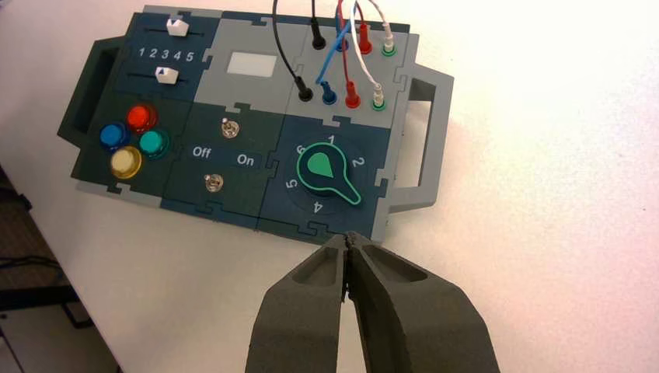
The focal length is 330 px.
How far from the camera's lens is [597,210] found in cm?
32.6

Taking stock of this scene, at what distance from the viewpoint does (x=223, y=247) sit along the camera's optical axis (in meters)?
0.382

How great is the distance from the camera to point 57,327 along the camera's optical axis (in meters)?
0.532

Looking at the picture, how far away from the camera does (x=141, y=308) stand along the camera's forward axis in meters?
0.382

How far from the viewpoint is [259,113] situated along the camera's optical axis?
12.44 inches

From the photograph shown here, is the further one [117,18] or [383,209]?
[117,18]

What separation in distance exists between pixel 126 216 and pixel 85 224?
2.35 inches

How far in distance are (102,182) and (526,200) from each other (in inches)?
16.99

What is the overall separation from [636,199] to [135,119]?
502 mm

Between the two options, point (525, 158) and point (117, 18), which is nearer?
point (525, 158)

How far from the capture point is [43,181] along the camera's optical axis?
0.448 meters

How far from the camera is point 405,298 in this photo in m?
0.079

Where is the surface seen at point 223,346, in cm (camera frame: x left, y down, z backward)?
(11.0, 17.1, -35.6)

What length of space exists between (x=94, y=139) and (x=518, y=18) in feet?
1.623

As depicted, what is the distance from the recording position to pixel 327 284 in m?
0.088

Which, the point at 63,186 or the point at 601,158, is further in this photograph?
the point at 63,186

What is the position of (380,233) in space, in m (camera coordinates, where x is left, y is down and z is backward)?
(-0.046, 0.037, -0.273)
